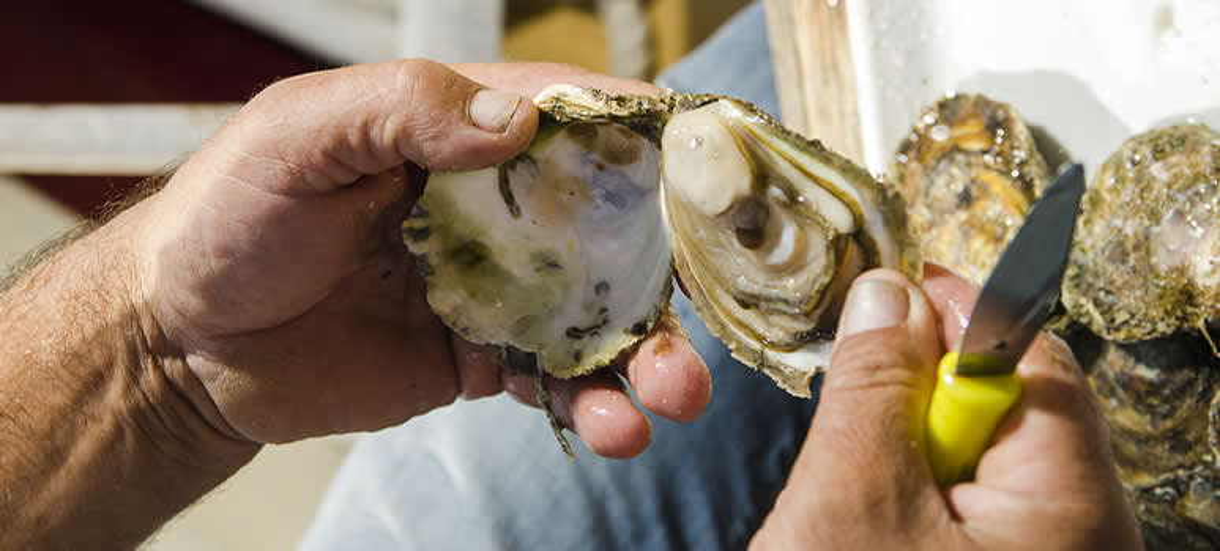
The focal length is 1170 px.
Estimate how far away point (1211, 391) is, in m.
0.355
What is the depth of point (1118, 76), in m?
0.384
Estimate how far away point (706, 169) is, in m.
0.317
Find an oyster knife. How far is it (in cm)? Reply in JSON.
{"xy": [1001, 334], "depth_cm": 26.0}
